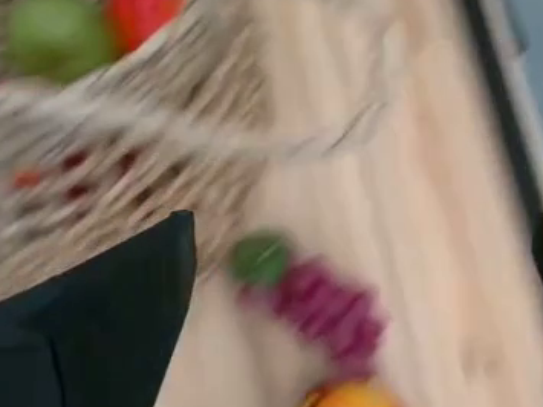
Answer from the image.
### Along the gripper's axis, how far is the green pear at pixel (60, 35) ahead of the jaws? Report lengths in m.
About 0.234 m, forward only.

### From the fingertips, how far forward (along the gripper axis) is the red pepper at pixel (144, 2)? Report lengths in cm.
About 26.1 cm, forward only.

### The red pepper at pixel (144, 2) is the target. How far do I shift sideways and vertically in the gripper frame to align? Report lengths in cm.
Go 13.9 cm to the left and 2.8 cm up.

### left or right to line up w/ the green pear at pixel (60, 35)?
Left, that's it.

